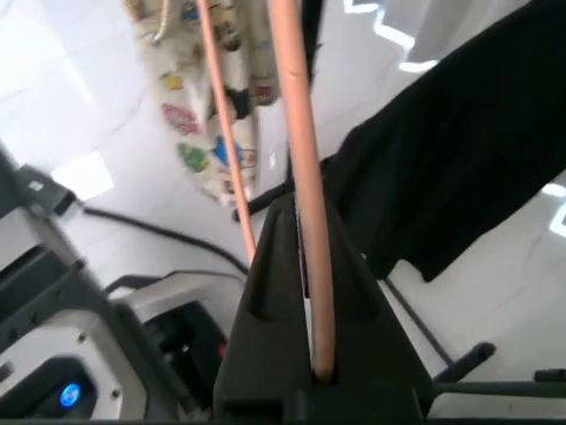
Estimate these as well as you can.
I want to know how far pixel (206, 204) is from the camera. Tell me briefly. 1.24 metres, roughly.
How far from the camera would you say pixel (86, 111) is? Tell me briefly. Around 1.39 metres.
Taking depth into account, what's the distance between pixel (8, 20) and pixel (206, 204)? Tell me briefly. Roughly 1.27 metres.
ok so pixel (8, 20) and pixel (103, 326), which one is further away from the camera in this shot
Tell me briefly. Pixel (8, 20) is more distant.
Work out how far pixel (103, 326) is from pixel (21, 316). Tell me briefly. 0.10 metres or so.
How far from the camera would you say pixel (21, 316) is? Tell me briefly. That's 0.38 metres.
